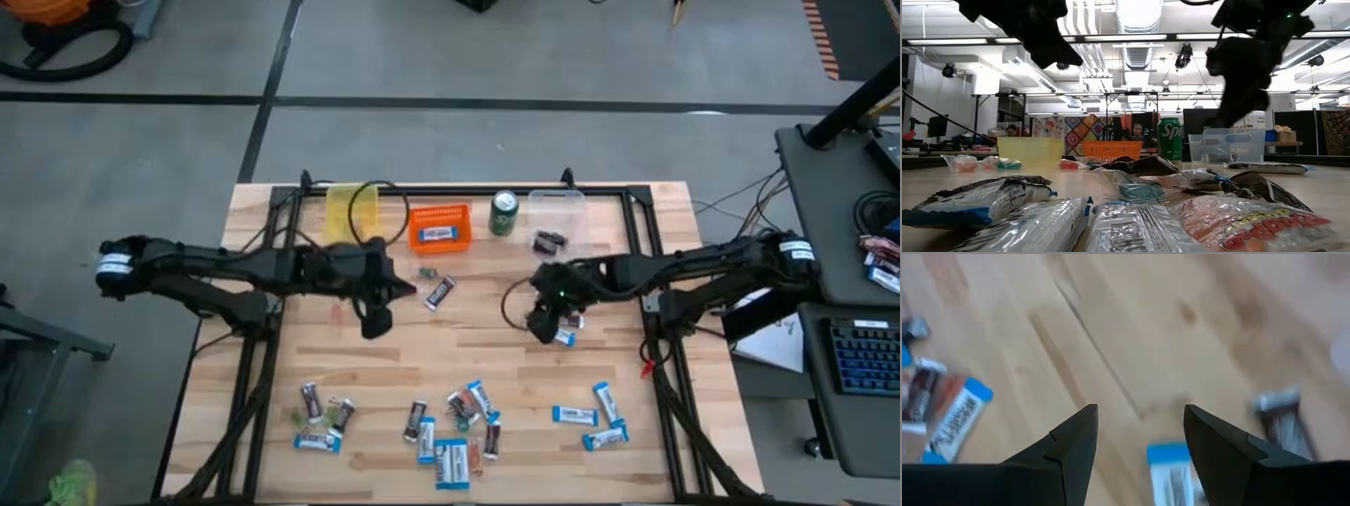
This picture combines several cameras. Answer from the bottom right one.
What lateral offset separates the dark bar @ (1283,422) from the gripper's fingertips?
10.0 cm right, roughly.
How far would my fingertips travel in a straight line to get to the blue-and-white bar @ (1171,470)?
8.1 cm in a straight line.
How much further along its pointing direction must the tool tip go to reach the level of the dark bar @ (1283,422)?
Roughly 4.2 cm.
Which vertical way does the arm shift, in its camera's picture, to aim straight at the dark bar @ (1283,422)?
It has to go down to point at the dark bar @ (1283,422).
